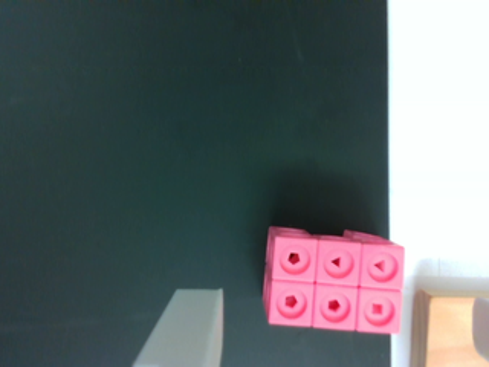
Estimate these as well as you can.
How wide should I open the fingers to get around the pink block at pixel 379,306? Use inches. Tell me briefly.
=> Somewhere near 0.7 in.
